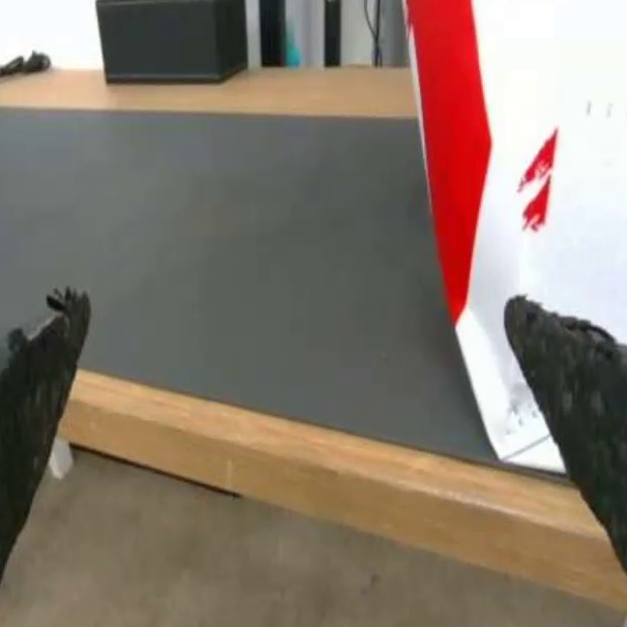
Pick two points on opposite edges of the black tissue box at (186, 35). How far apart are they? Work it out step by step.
Real size: about 22.0 cm
Edges: (101, 43), (245, 31)
Apparent size = sqrt((245 - 101)^2 + (43 - 31)^2) = 144 px
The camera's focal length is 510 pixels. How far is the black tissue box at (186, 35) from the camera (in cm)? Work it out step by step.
Depth = focal length * real size / apparent size = 510 * 22.0 / 144 = 77.9 cm
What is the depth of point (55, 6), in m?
0.912
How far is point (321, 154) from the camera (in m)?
0.471
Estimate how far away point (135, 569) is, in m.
1.154
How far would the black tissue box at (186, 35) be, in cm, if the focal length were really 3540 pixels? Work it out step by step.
Depth = focal length * real size / apparent size = 3540 * 22.0 / 144 = 540.8 cm
